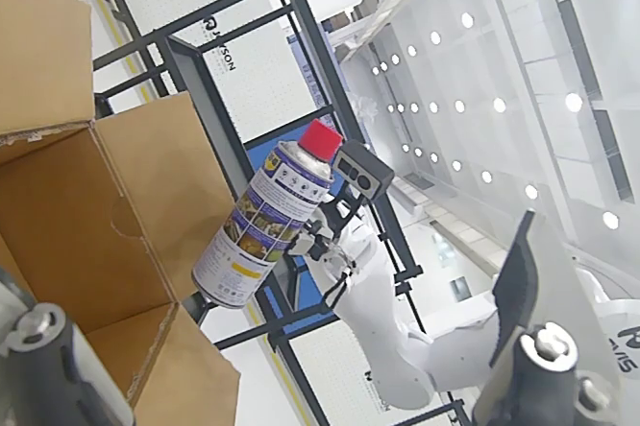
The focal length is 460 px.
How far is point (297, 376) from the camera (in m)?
3.427
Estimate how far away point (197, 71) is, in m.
1.346
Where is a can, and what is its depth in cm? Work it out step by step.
Location: (293, 178)
Endpoints: (206, 298), (331, 129)
Apparent size = sqrt((331 - 206)^2 + (298 - 129)^2) = 210 px
Physical size ≈ 19.8 cm
Depth = focal length * physical size / apparent size = 460 * 19.8 / 210 = 43.4 cm
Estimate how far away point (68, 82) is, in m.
0.424
